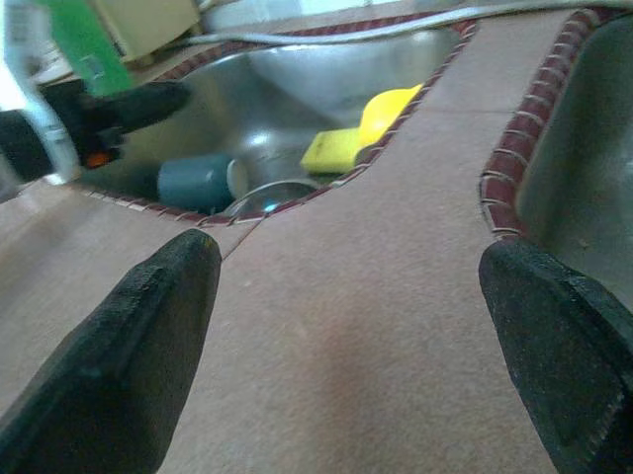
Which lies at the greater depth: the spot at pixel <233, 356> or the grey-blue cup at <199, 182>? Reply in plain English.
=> The grey-blue cup at <199, 182> is more distant.
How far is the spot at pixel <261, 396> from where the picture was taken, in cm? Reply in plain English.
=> About 13.7 cm from the camera.
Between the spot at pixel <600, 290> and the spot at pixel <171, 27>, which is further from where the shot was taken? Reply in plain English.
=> My answer is the spot at pixel <171, 27>.
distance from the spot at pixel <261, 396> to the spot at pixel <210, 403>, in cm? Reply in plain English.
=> Just about 2.0 cm.
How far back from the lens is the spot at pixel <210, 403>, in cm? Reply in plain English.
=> Close to 14.1 cm.
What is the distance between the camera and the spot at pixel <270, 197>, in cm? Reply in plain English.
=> 50.0 cm, roughly.
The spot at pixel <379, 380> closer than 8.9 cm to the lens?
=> no
